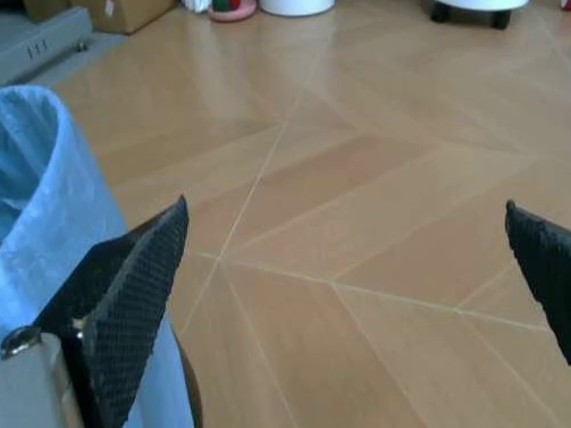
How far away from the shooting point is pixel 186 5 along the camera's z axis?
1.688 meters

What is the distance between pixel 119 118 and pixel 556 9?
1.742m

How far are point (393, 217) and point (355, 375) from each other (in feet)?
0.929

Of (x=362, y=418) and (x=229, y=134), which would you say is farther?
(x=229, y=134)

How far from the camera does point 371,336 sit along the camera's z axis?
54.4 centimetres

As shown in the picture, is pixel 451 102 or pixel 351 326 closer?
pixel 351 326

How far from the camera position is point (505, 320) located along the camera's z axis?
54.2cm

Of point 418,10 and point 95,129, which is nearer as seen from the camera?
point 95,129

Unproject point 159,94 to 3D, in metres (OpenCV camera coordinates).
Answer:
(-0.382, -0.273, 1.137)

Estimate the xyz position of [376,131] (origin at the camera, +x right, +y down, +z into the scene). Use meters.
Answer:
(0.234, -0.159, 0.920)

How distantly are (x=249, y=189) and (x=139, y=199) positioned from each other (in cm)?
23.6

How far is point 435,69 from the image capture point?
3.732 ft

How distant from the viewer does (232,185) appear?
811mm

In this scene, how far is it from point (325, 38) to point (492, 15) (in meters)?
0.670

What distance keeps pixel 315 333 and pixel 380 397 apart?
120 millimetres

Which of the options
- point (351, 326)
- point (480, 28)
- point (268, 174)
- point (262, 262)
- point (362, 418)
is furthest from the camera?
point (480, 28)

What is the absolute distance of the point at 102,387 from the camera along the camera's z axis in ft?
0.253

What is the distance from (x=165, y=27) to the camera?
1.569 m

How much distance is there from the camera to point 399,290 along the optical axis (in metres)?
0.596

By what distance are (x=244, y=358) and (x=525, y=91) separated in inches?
38.84

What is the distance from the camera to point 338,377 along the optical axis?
0.507 meters

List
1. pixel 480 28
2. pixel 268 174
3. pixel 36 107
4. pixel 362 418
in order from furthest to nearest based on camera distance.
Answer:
pixel 480 28
pixel 268 174
pixel 362 418
pixel 36 107

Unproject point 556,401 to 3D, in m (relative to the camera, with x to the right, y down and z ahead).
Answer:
(0.359, 0.186, 0.459)
